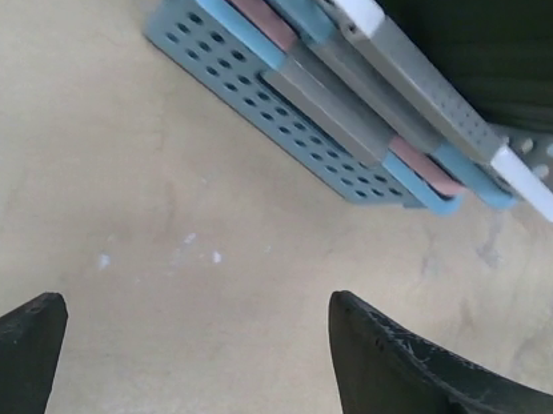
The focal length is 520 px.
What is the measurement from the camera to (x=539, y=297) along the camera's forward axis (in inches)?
20.20

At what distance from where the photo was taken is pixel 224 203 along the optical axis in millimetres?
326

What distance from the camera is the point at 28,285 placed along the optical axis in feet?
0.842

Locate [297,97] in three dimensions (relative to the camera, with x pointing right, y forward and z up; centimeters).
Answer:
(1.0, 26.8, 5.6)

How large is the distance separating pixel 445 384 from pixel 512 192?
0.206m

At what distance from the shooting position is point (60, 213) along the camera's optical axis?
10.56 inches

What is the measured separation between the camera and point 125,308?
286 millimetres

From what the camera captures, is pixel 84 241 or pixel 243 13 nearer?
pixel 243 13

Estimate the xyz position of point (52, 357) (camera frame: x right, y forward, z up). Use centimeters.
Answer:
(-5.9, 13.2, -4.0)

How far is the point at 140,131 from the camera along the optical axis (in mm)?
297

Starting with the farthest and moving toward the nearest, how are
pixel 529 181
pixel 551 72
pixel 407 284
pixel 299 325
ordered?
pixel 407 284
pixel 299 325
pixel 529 181
pixel 551 72

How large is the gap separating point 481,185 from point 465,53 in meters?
0.097

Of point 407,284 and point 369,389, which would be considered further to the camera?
point 407,284

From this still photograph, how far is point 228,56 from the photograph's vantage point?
27.1 cm

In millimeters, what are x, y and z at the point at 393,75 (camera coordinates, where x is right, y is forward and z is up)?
(45, 209, 51)

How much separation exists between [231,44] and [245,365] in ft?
0.639

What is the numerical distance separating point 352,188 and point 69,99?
0.612 ft

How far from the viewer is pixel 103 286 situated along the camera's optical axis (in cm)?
27.9

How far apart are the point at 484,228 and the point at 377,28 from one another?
12.78 inches

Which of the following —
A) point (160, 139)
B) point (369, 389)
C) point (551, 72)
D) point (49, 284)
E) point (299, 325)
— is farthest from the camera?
point (299, 325)

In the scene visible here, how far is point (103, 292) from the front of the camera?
10.97 inches

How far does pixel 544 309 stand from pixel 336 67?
394 millimetres

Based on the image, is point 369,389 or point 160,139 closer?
point 369,389
